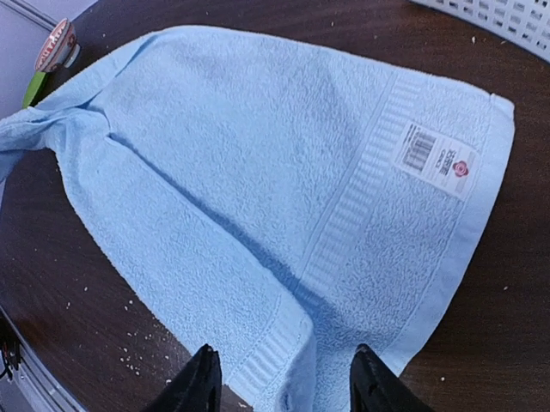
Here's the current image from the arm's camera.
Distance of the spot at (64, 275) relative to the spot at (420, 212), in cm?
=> 36.9
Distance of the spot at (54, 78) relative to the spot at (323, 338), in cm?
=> 66.4
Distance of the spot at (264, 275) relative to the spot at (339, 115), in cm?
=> 11.0
